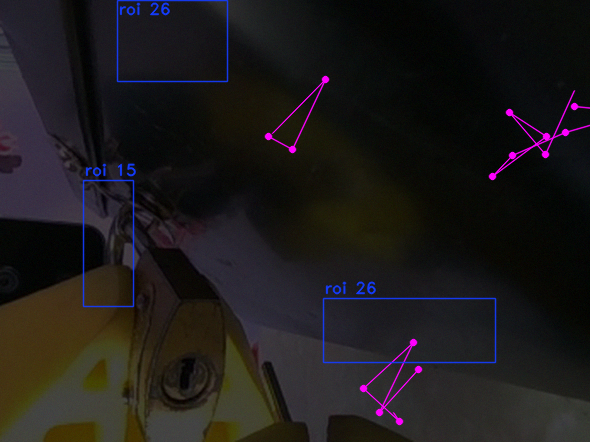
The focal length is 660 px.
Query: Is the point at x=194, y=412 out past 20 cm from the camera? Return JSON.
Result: {"value": false}
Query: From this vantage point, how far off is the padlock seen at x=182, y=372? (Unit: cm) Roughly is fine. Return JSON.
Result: {"value_cm": 11}
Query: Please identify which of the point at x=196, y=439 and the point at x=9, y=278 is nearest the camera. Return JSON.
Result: {"value": "point at x=196, y=439"}
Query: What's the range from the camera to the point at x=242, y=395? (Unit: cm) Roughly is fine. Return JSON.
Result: {"value_cm": 13}
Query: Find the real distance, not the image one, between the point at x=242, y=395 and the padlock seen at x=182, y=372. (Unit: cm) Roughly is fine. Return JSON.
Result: {"value_cm": 2}
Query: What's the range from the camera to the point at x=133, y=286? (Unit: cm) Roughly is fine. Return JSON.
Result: {"value_cm": 12}
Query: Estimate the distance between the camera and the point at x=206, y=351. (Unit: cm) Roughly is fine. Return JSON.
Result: {"value_cm": 11}
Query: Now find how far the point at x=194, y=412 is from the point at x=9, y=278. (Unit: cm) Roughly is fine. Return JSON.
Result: {"value_cm": 11}
